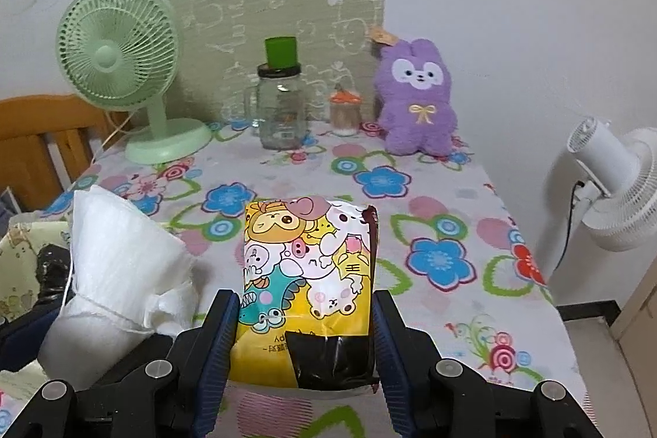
Of the two, the purple plush and the cartoon-printed pack, the one nearest the camera is the cartoon-printed pack.
The true width of the cartoon-printed pack is 4.1 centimetres.
